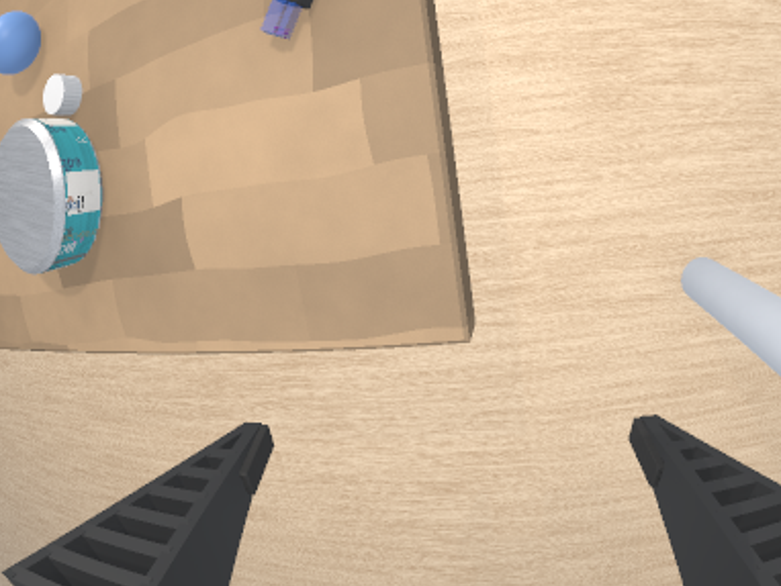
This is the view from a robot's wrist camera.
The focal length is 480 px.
| jaw alignment to the can (mm; count right and down as positive) | [-199, -41] |
| nearer jaws the cap vs the ball | cap |
| range to the point at (97, 133) from gripper tips (mm) | 243 |
| side offset from the fingertips to the point at (274, 246) (mm; positive means right) | -75 |
